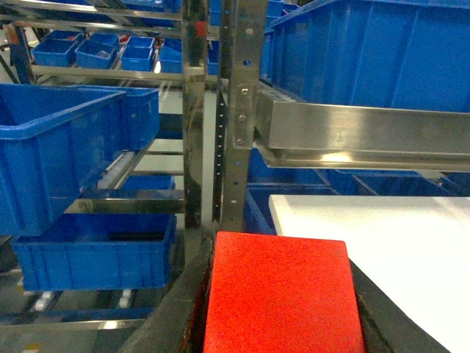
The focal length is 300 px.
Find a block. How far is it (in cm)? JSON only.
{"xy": [283, 295], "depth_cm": 6.9}
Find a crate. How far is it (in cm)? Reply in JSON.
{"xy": [51, 148], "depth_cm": 45.1}
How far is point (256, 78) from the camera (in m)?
0.528
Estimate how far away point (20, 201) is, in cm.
41.9
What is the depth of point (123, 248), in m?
0.837
